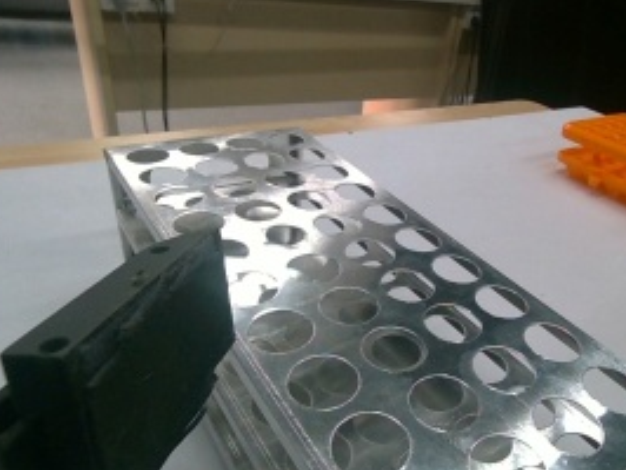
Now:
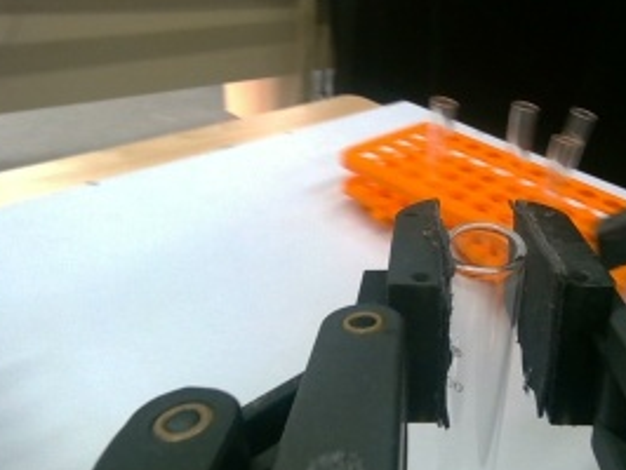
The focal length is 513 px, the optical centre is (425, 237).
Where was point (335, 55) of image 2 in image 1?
[477, 78]
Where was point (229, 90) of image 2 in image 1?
[366, 107]
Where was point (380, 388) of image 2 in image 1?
on the gripper
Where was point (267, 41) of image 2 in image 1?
[415, 64]
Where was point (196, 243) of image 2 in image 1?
[445, 181]
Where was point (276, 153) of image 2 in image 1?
[486, 131]
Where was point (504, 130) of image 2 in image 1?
out of view
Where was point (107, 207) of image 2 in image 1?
[368, 150]
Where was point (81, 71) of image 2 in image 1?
[261, 77]
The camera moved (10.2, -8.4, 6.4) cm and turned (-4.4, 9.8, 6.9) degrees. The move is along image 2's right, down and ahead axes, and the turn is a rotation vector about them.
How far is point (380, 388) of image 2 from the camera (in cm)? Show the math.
Match in image 1: it moves with the camera, so can't triangulate
Depth: about 6.0 cm
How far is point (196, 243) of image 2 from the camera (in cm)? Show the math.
Match in image 1: (445, 181)
Lens distortion: small
Without the rotation = (445, 181) rotated by (4.4, -9.8, -6.9) degrees = (347, 143)
Disparity in x = 347 - 196 = 151 px
Pixels from centre = 347 - 425 = -78 px
Depth = (focal length * move right - pixels from centre * move ahead) / disparity = (513 * 10.2 - (-78) * 6.4) / 151 = (5232.6 - (-499.2)) / 151 = 5731.8 / 151 = 38.0 cm
